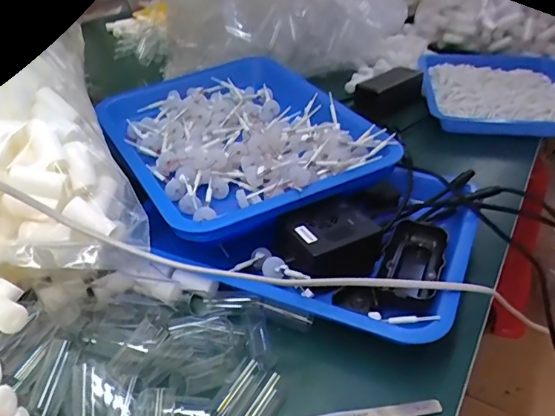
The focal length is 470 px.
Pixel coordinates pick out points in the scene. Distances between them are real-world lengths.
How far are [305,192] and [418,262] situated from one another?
14.8 cm

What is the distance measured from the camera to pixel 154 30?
1.086m

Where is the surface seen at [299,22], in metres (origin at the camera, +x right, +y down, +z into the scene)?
(0.037, -0.313, 0.800)

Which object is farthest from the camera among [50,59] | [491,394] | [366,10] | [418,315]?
[491,394]

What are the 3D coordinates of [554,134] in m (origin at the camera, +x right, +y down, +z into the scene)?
(0.429, -0.114, 0.732)

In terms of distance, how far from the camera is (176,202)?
467 millimetres

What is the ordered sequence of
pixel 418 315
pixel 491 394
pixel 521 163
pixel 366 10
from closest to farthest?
pixel 418 315
pixel 521 163
pixel 366 10
pixel 491 394

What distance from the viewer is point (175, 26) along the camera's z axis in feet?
2.775

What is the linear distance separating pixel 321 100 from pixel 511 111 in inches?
16.56

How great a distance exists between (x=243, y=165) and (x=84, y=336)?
21.6 centimetres

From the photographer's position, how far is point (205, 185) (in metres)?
0.480

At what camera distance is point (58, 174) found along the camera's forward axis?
1.237ft

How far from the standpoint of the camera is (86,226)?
0.369 m

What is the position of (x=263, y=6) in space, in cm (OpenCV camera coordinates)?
(-3.1, -42.8, 100.5)

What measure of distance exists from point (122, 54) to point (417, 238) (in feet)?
2.830

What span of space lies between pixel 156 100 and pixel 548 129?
0.578m

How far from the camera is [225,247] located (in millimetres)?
490

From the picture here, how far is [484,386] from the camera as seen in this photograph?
4.062ft

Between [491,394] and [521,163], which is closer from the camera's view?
[521,163]

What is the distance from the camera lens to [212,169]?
47.9 cm

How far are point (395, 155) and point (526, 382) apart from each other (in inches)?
41.32

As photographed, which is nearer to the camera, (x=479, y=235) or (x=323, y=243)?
(x=323, y=243)

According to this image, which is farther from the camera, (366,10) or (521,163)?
(366,10)
